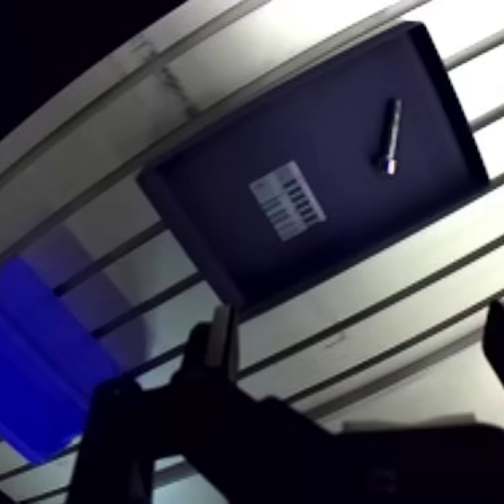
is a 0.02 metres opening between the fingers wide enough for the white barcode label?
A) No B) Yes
A
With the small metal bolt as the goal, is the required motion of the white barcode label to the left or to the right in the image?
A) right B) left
A
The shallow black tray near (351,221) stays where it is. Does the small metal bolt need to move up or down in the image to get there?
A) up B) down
B
